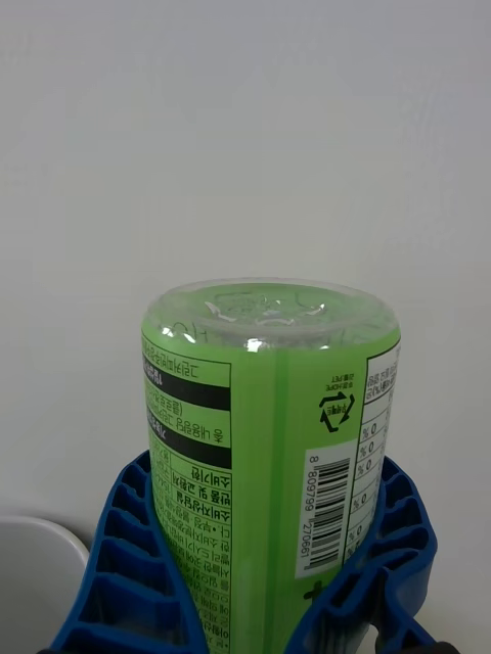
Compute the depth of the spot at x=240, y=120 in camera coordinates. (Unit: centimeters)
17.5 cm
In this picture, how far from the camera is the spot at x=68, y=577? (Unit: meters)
0.297 m
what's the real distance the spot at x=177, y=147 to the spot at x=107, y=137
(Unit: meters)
0.035 m
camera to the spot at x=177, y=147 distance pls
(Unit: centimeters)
18.3 cm
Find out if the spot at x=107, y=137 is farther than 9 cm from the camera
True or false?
true
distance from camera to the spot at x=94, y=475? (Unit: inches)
11.0 in
